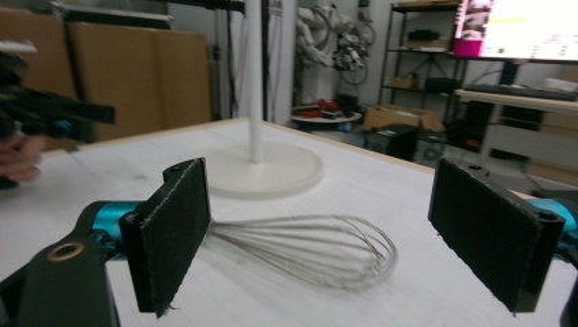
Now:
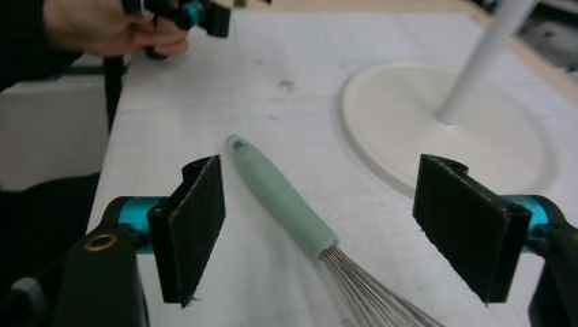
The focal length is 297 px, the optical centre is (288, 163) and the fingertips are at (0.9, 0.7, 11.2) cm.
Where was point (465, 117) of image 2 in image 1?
[267, 158]
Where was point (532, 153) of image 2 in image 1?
[308, 163]
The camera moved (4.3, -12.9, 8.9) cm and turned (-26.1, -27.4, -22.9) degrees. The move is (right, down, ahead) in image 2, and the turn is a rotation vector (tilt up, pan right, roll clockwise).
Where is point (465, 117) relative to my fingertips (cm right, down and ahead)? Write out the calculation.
Same point in image 1: (267, 158)
Lens distortion: small
Corrected for the turn = (267, 158) rotated by (26.1, 27.4, 22.9) degrees = (459, 28)
Parallax in y = 28 - 117 = -89 px
Pixels from centre = 28 - 163 = -135 px
Depth = (focal length × move down - pixels from centre × move ahead) / parallax = (297 × (-12.9) - (-135) × 8.9) / (-89) = (-3831.3 - (-1201.5)) / (-89) = -2629.8 / (-89) = 29.5 cm
Right of the camera ≈ 17.7 cm
Down from the camera ≈ -4.6 cm
Offset = (right, down, depth) - fingertips = (17.7, -4.6, 29.5) - (0.9, 0.7, 11.2) = (16.8, -5.3, 18.3) cm
Is that point where the fingertips would close? no
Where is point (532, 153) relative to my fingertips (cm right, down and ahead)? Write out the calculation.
Same point in image 1: (308, 163)
Lens distortion: small
Corrected for the turn = (308, 163) rotated by (26.1, 27.4, 22.9) degrees = (509, 51)
Parallax in y = 51 - 153 = -102 px
Pixels from centre = 51 - 163 = -112 px
Depth = (focal length × move down - pixels from centre × move ahead) / parallax = (297 × (-12.9) - (-112) × 8.9) / (-102) = (-3831.3 - (-996.8)) / (-102) = -2834.5 / (-102) = 27.8 cm
Right of the camera ≈ 23.1 cm
Down from the camera ≈ -0.9 cm
Offset = (right, down, depth) - fingertips = (23.1, -0.9, 27.8) - (0.9, 0.7, 11.2) = (22.2, -1.6, 16.6) cm
Is that point where the fingertips would close? no
